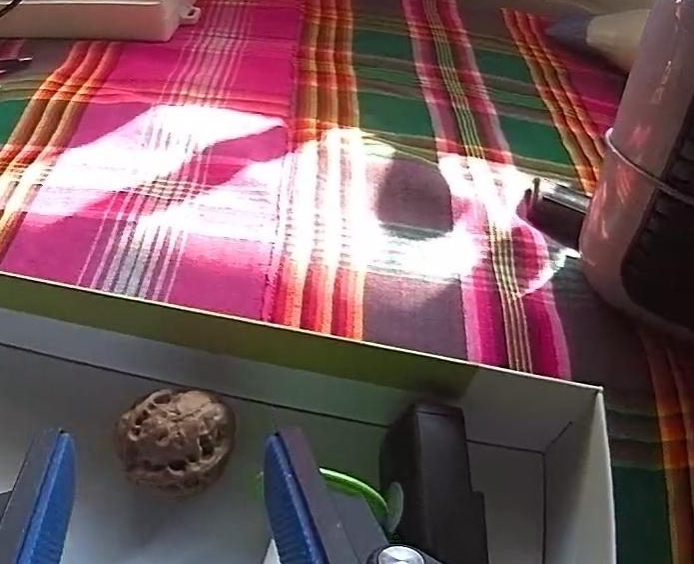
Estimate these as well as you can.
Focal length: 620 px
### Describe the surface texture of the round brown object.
Its surface is rough and wrinkled, with many pits and holes.

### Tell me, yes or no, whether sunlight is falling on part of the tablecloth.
Yes, bright patches of sunlight fall on the tablecloth.

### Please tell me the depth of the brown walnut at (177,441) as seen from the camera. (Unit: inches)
About 5.3 inches.

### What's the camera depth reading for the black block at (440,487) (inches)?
About 5.4 inches.

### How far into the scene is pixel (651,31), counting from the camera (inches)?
About 6.8 inches.

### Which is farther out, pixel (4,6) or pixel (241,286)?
Pixel (4,6).

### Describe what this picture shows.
A gripper with blue-padded fingers is over an open box holding a brown, wrinkled, walnut-like object and a black item, on a colorful cloth with other objects around it.

